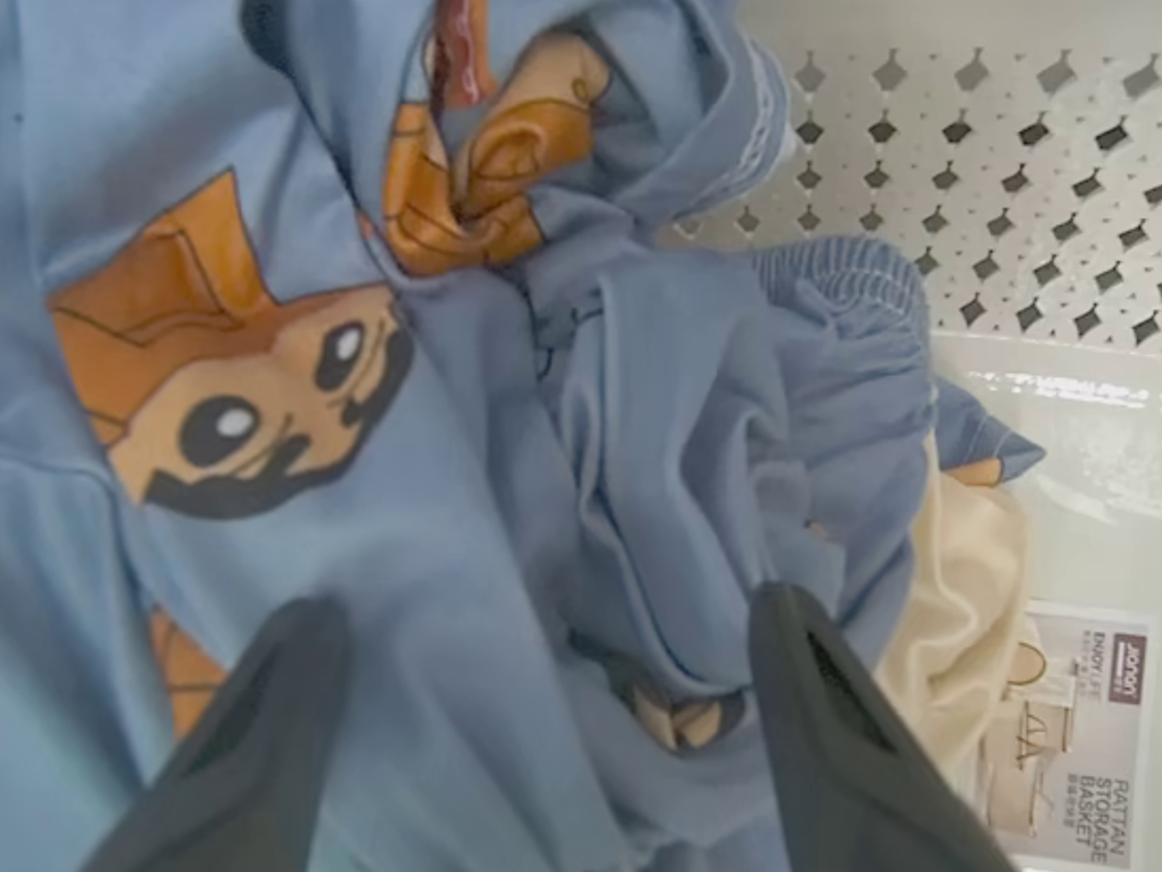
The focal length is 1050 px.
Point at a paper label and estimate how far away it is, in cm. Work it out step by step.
Pixel: (1065, 739)
Edges: (1051, 863), (1082, 608)
Size in pixels = sqrt((1082 - 1051)^2 + (863 - 608)^2) = 257 px
Physical size: about 5.3 cm
Distance = focal length * physical size / size in pixels = 1050 * 5.3 / 257 = 21.7 cm
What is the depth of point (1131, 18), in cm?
14.0
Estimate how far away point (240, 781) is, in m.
0.08
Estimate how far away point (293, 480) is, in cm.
10.0
